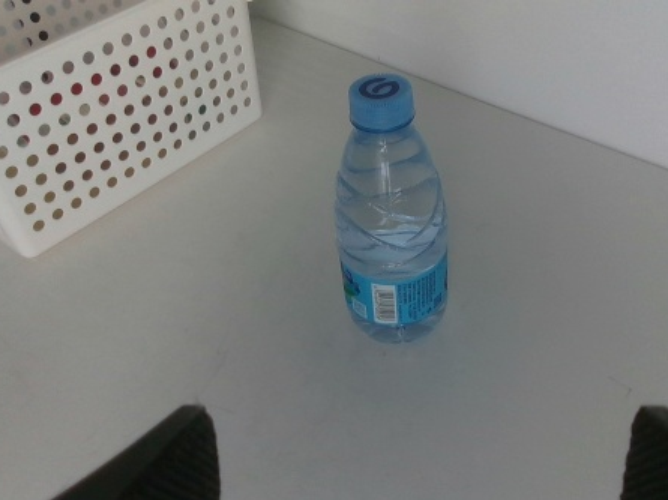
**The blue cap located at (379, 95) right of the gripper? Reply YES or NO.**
NO

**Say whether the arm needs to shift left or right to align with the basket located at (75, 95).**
Left!

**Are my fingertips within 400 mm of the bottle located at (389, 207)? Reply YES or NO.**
YES

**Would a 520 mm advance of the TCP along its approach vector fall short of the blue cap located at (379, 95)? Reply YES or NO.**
NO

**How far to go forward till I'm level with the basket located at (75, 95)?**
37.0 cm or so.

